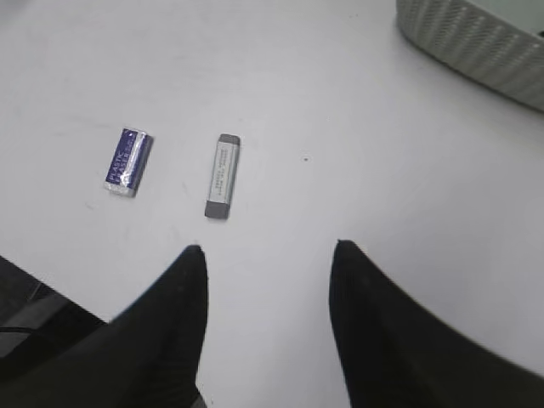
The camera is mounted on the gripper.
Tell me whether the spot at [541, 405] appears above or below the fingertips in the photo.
below

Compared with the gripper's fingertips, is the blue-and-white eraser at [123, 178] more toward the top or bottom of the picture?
top

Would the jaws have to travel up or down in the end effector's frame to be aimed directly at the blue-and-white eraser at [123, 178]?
down

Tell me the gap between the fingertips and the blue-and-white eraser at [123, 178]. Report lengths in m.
0.211m

